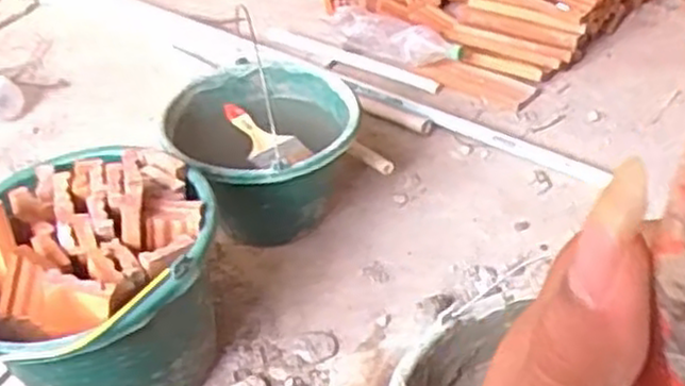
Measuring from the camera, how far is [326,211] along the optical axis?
1183mm

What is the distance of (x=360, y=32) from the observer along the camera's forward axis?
1.449 meters

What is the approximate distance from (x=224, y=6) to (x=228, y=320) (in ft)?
2.723

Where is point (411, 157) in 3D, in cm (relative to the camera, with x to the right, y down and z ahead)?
(11.3, -5.7, 133.3)

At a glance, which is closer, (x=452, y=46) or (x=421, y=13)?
(x=452, y=46)

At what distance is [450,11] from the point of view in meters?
1.547

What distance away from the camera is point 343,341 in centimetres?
101.8

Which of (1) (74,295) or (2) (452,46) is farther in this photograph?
(2) (452,46)

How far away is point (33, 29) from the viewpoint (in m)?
1.685

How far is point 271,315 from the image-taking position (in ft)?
3.490

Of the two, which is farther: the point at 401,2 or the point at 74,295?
the point at 401,2

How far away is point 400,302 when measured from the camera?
3.434 feet

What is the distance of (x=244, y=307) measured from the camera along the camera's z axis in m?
1.081

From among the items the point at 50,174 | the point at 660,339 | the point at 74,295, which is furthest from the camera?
the point at 50,174

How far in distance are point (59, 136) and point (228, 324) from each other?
0.607m

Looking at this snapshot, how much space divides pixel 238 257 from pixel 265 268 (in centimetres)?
4.4

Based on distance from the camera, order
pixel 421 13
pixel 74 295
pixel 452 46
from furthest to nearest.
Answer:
1. pixel 421 13
2. pixel 452 46
3. pixel 74 295

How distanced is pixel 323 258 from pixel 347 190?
136mm

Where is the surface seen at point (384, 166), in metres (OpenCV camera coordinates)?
(0.063, -0.039, 1.203)

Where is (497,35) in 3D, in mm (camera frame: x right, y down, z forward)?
(273, -277, 1429)

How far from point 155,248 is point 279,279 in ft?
0.896

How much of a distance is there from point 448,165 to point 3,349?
705 mm

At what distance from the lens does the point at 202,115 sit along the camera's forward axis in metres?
1.184
